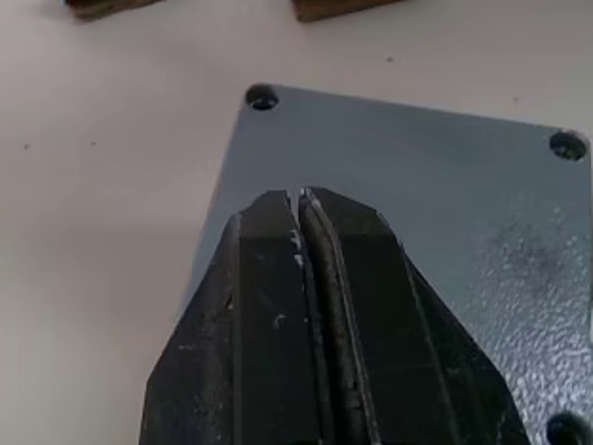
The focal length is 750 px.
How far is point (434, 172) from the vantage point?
6.35 inches

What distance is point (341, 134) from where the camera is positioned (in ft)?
0.547

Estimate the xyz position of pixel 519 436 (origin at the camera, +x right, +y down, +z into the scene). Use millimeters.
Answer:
(18, 17, 64)

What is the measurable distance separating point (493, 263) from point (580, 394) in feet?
0.090

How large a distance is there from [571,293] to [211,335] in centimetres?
9.7

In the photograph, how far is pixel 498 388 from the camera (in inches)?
2.62

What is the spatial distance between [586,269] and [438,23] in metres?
0.140

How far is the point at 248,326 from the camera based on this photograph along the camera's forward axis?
0.067 metres

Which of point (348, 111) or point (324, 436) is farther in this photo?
point (348, 111)

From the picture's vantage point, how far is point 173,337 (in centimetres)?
7.0

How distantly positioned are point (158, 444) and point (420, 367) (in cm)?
2.3

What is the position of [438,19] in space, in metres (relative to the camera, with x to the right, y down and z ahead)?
(0.050, -0.072, 0.266)

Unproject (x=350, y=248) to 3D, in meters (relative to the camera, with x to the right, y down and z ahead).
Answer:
(0.005, 0.002, 0.076)

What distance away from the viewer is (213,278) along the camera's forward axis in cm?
7.5

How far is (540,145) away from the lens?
16.5cm

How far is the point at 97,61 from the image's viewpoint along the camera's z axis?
0.255 m

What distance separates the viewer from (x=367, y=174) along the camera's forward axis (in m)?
0.161

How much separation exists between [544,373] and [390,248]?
2.90 inches
